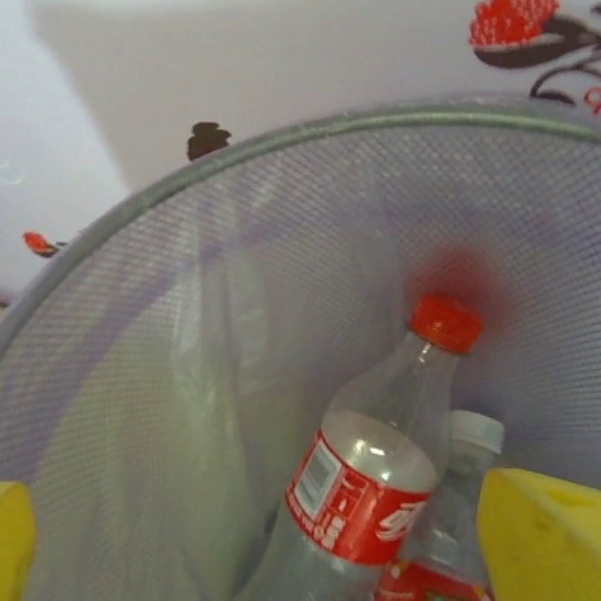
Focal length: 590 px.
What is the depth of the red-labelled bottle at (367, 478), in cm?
26.5
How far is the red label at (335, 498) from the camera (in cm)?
26.9
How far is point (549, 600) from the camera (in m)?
0.07
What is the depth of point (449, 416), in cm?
26.9
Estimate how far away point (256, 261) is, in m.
0.26
